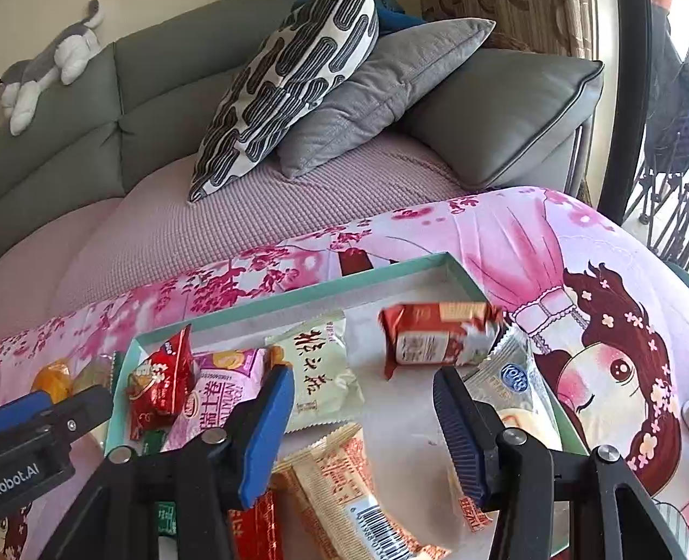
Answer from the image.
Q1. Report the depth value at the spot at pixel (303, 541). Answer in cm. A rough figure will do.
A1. 14cm

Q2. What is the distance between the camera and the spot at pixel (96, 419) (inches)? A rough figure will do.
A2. 5in

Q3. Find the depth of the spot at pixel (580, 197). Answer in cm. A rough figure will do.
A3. 47cm

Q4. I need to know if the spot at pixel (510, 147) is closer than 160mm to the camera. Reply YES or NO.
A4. NO

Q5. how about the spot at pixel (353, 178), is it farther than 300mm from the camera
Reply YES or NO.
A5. YES

